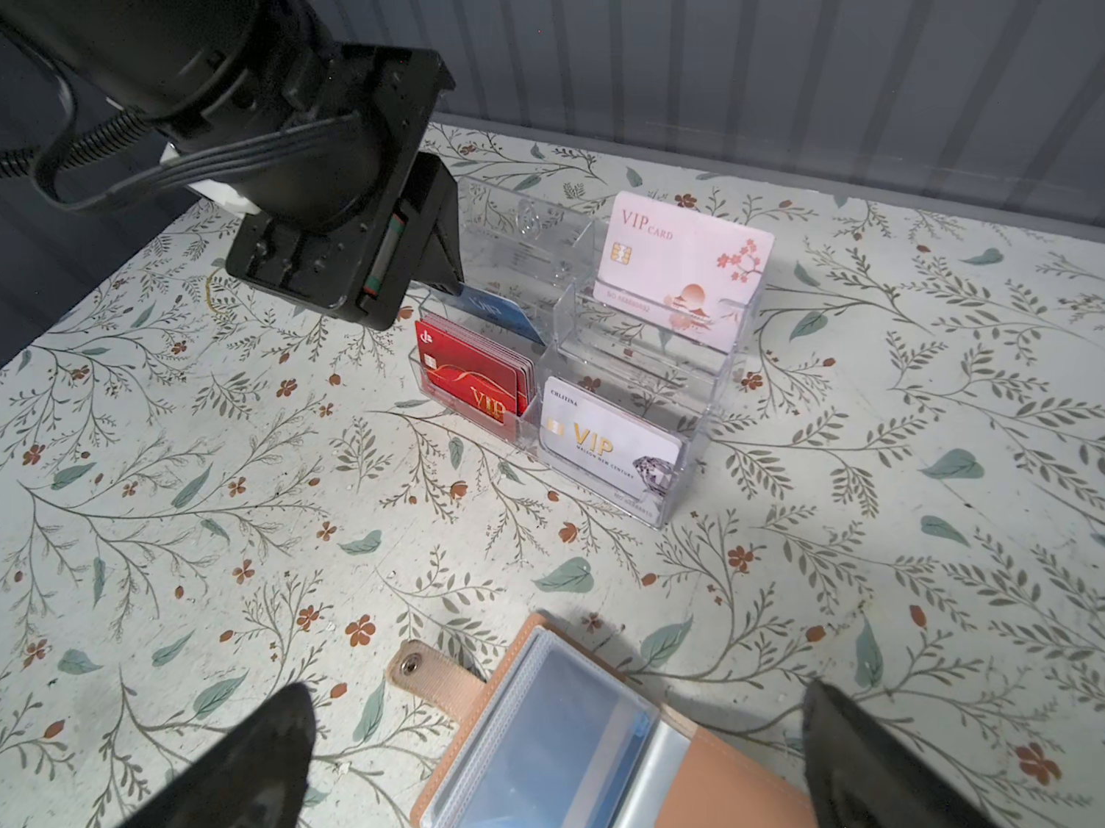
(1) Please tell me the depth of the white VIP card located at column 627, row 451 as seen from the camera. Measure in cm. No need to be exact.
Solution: 27 cm.
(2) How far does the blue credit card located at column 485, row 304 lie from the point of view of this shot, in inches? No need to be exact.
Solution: 12 in.
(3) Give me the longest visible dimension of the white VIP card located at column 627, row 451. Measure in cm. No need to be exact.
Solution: 8 cm.
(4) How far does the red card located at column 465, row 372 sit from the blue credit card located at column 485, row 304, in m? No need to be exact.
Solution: 0.04 m.
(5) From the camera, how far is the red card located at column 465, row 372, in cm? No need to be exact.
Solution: 32 cm.
